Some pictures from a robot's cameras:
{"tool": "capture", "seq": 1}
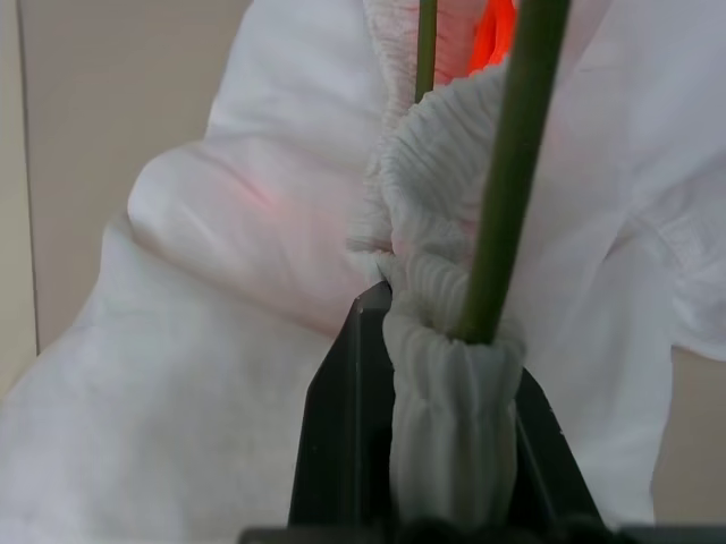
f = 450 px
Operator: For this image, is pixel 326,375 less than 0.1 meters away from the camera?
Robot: Yep
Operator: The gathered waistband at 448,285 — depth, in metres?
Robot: 0.065 meters
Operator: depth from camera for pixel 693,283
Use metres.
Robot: 0.138 meters
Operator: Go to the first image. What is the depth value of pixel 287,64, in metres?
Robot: 0.155 meters
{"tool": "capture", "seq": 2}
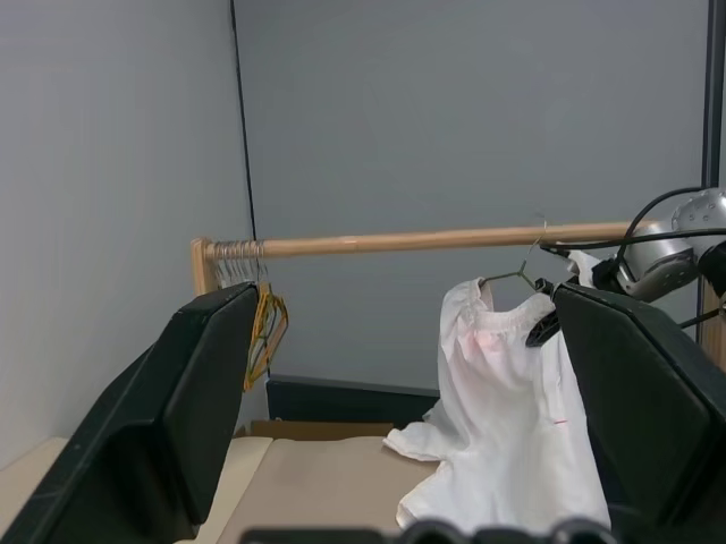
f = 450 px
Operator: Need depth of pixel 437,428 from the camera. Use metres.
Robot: 0.700 meters
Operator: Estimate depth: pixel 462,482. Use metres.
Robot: 0.590 meters
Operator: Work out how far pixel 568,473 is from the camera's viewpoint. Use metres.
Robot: 0.466 meters
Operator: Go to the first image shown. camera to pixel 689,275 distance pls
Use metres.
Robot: 0.138 meters
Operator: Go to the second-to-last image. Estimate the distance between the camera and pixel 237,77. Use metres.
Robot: 0.161 meters
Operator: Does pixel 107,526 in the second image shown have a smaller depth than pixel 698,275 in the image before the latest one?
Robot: Yep
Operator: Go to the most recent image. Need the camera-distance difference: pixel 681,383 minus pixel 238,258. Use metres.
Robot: -0.690 meters
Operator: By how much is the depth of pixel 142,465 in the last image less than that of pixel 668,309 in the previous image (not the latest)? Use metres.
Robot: 0.076 meters
